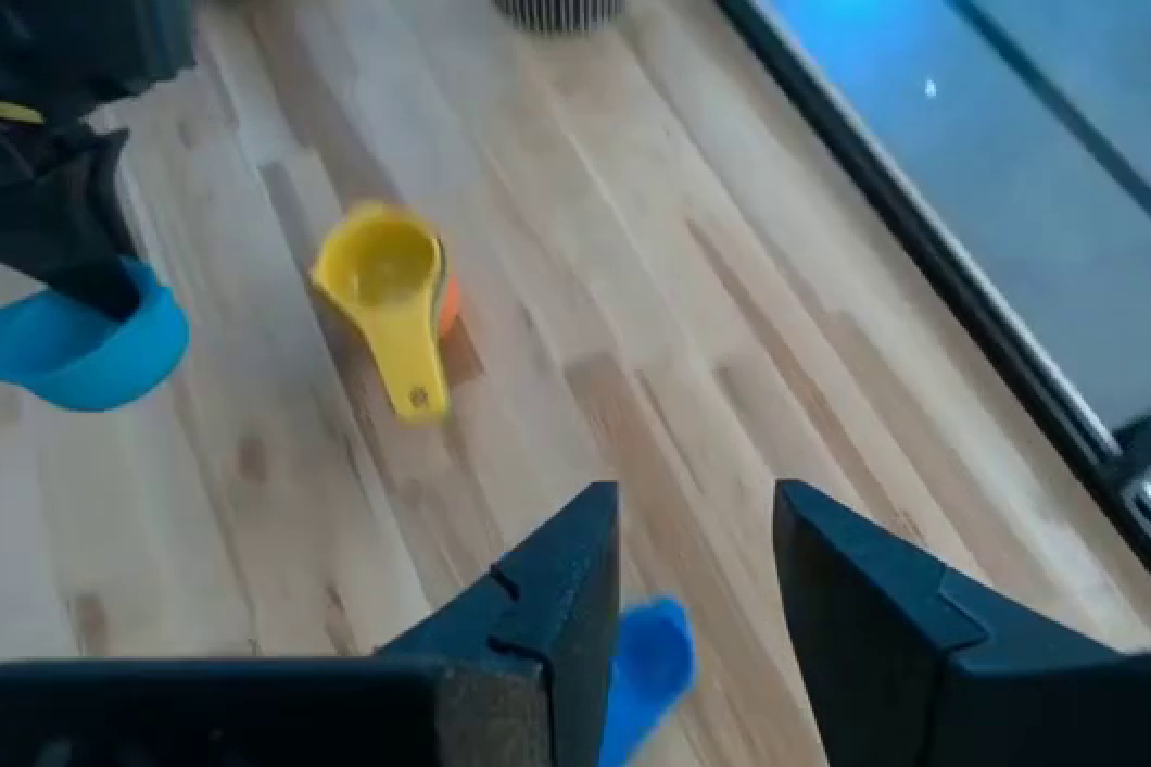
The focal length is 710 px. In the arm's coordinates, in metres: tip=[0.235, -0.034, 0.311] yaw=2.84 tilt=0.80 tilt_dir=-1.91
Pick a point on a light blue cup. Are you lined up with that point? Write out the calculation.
Light blue cup: at (87, 361)
Spot straight below the gripper: (637, 662)
Offset right in the image ≈ -0.219 m
Offset up in the image ≈ 0.095 m
Image right, in the arm's axes = (cos(yaw), sin(yaw)) = (cos(2.84), sin(2.84)) = (-0.955, 0.297)
Image up, in the arm's axes = (-sin(yaw), cos(yaw)) = (-0.297, -0.955)
Move = offset right × image right + offset up × image up = -0.219 × (-0.955, 0.297) + 0.095 × (-0.297, -0.955) = (0.181, -0.156) m
New position = tip + move = (0.235, -0.034) + (0.181, -0.156) = (0.416, -0.190) m
Distance to move = √(0.181² + (-0.156)²) = 0.239 m
Lined up (within 0.02 m)? 0.239 ≥ 0.02, so no
